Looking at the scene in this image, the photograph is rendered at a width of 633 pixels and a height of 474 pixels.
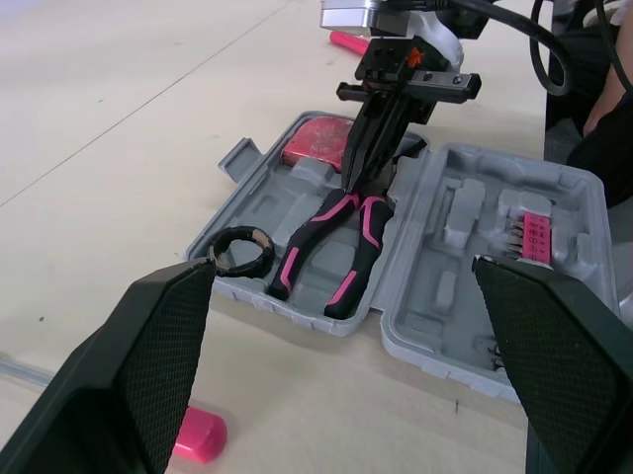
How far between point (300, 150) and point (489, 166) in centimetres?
15.4

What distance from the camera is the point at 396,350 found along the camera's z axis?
204 mm

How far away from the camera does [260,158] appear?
0.310 metres

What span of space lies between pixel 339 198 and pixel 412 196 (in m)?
0.054

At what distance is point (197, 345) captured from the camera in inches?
3.48

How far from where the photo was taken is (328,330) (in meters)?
0.221

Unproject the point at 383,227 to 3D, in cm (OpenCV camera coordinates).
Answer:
(5.0, -0.8, 27.0)

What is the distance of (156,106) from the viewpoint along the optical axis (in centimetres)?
41.9

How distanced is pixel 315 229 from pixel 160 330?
0.200 metres

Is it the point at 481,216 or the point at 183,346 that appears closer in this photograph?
the point at 183,346

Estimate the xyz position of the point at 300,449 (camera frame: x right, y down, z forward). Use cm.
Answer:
(-0.5, 10.4, 19.0)

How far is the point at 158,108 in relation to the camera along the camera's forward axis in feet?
1.364

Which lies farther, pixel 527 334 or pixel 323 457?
pixel 323 457

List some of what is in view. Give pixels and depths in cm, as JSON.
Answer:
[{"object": "pink-and-black pliers", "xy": [362, 223], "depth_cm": 27.0}, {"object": "open grey plastic tool case", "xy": [297, 313], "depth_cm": 22.3}]

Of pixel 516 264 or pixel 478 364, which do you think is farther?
pixel 478 364

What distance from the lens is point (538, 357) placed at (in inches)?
2.96

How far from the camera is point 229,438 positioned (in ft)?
0.639

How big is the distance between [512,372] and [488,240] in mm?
195
